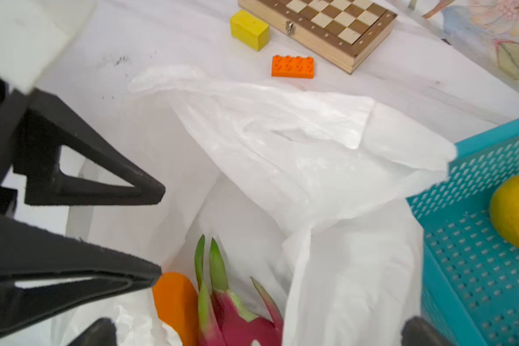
[request] If the basket at pixel (503, 295) gets towed away from the middle of the image, which side goes first, left or right?
A. right
B. left
[reply] A
[request] If the camera swivels sideways, in which direction, right or left, is the basket at pixel (503, 295) lost before it is ever centred?
A. left
B. right
[reply] A
